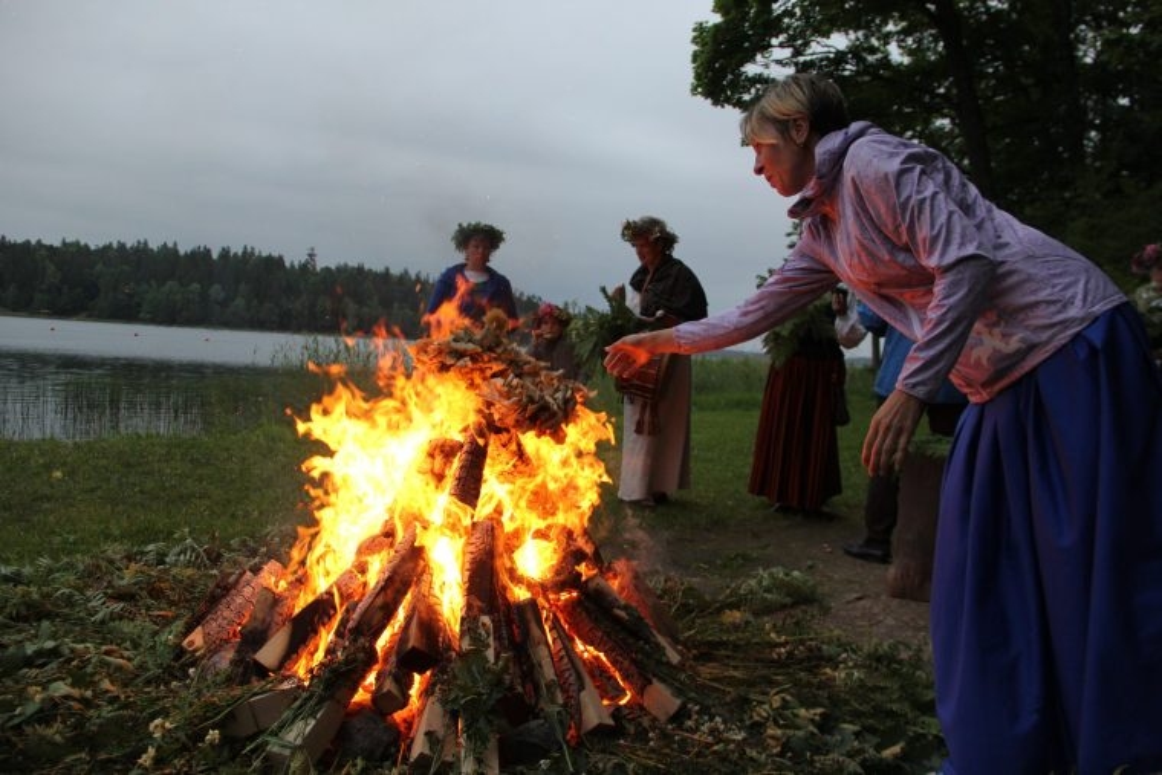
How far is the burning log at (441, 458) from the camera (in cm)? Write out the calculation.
Edge pixels: (457, 439), (436, 483)
Real size ≈ 21.5 cm
Apparent size = √((457 − 436)² + (483 − 439)²) = 49 px
Focal length ≈ 850 px
Distance from the camera = focal length × real size / apparent size = 850 × 21.5 / 49 = 373.0 cm
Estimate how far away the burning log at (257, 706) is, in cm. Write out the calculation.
Edge pixels: (222, 728), (301, 688)
Real size ≈ 29.6 cm
Apparent size = √((301 − 222)² + (728 − 688)²) = 89 px
Distance from the camera = focal length × real size / apparent size = 850 × 29.6 / 89 = 282.7 cm
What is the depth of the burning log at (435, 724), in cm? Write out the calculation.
Edge pixels: (433, 678), (414, 767)
Real size ≈ 29.5 cm
Apparent size = √((433 − 414)² + (767 − 678)²) = 91 px
Distance from the camera = focal length × real size / apparent size = 850 × 29.5 / 91 = 275.5 cm
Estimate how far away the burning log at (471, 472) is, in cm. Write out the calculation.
Edge pixels: (480, 426), (463, 504)
Real size ≈ 34.5 cm
Apparent size = √((480 − 463)² + (504 − 426)²) = 80 px
Distance from the camera = focal length × real size / apparent size = 850 × 34.5 / 80 = 366.6 cm
